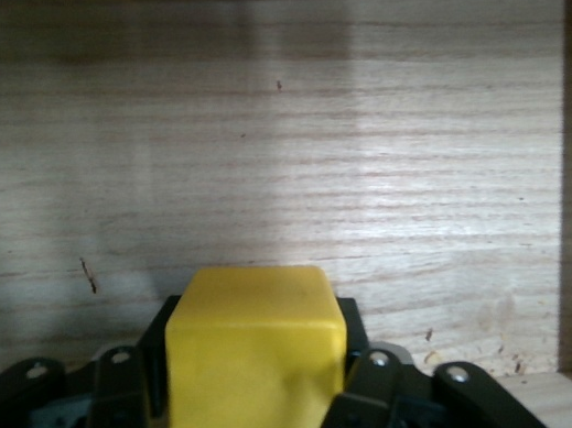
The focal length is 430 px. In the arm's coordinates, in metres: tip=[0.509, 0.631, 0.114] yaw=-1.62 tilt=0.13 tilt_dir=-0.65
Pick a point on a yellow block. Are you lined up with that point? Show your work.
Yellow block: pixel (251, 341)
Spot straight below the gripper: (264, 320)
Error right in the image ≈ -0.005 m
Error up in the image ≈ 0.013 m (measured in the arm's xy plane; from this camera angle, the point appears below the landing spot)
Image right, in the arm's axes = (cos(yaw), sin(yaw)) = (cos(-1.62), sin(-1.62)) = (-0.049, -0.999)
Image up, in the arm's axes = (-sin(yaw), cos(yaw)) = (0.999, -0.049)
Move = error right · image right + error up · image up = -0.005 · (-0.049, -0.999) + 0.013 · (0.999, -0.049) = (0.013, 0.004) m
Goal = tip + move = (0.509, 0.631) + (0.013, 0.004) = (0.522, 0.635) m
Length of the move = √(0.013² + 0.004²) = 0.014 m
Lined up (within 0.02 m)? 0.014 < 0.02, so yes
